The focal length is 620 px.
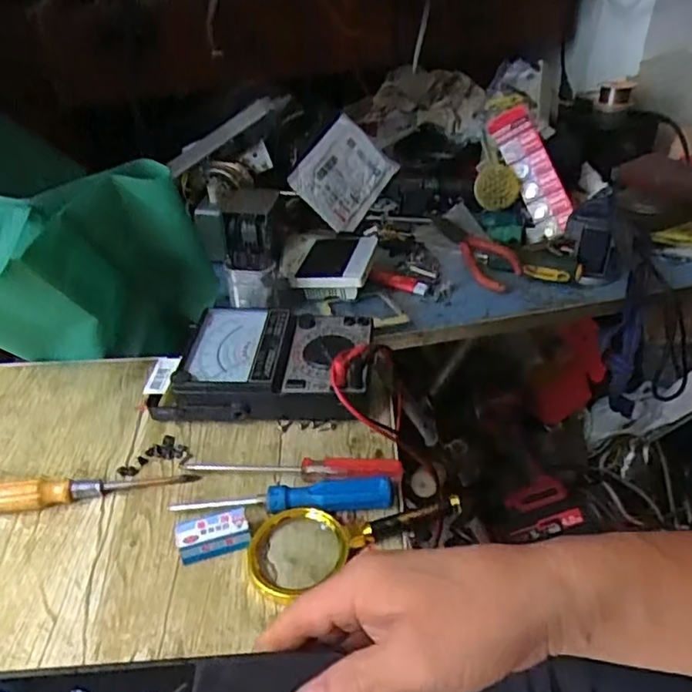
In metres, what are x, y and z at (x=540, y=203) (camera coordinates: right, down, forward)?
(0.256, -0.188, 0.819)

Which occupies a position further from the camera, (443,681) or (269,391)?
(269,391)

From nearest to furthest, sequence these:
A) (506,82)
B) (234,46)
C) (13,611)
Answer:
(13,611) → (234,46) → (506,82)

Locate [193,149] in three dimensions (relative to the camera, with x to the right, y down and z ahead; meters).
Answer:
(-0.220, -0.283, 0.892)

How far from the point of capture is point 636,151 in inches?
38.52

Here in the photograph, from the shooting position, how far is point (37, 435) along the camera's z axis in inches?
21.28

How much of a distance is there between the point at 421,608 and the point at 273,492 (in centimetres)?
19.6

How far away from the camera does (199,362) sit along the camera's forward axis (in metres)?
0.541

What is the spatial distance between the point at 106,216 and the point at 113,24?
1.191ft

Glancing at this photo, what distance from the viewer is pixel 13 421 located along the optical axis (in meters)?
0.555

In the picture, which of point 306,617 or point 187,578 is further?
point 187,578

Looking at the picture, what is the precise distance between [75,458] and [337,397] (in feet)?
0.735

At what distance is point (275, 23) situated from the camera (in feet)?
3.110

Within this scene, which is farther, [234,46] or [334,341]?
[234,46]

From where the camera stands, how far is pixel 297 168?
0.784m

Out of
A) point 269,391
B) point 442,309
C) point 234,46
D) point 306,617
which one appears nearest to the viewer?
point 306,617

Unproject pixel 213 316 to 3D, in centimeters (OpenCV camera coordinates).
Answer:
(-12.6, -2.8, 59.1)

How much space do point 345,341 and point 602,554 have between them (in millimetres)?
308

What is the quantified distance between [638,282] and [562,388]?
1.105 feet

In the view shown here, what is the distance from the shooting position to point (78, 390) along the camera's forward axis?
1.932 feet

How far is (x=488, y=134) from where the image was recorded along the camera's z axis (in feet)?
2.718

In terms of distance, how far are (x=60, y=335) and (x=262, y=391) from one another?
0.212 m

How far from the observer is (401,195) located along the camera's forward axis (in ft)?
2.791
